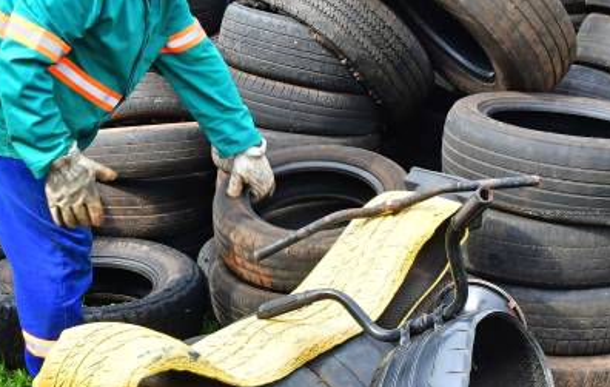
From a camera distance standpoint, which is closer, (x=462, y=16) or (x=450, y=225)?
(x=450, y=225)

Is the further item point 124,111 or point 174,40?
point 124,111

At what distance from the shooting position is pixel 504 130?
140 inches

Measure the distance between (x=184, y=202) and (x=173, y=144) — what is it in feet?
1.24

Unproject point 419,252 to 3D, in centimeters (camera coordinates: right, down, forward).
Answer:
(34, 18, 279)

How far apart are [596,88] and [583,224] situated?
57.3 inches

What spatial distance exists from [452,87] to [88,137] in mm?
2315

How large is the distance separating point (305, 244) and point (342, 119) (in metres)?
1.34

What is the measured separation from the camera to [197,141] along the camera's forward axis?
4.71 meters

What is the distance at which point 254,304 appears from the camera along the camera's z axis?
3759mm

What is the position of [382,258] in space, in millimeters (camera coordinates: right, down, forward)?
(228, 189, 2723)

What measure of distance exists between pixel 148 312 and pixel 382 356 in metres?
1.93

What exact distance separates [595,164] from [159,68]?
1.72 m

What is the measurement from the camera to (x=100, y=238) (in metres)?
4.78

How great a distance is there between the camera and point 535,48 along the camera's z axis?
13.9 feet

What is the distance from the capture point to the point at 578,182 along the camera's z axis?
3.40 metres

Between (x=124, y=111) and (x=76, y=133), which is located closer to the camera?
(x=76, y=133)

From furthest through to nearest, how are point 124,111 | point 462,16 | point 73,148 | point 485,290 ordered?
point 124,111
point 462,16
point 73,148
point 485,290

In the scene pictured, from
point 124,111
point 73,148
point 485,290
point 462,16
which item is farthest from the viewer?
point 124,111

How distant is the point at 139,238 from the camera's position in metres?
4.86

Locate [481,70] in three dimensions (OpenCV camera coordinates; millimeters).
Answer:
(965, -674, 5088)

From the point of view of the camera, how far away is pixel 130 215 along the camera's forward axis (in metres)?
4.79

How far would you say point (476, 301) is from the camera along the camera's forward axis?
2374 millimetres
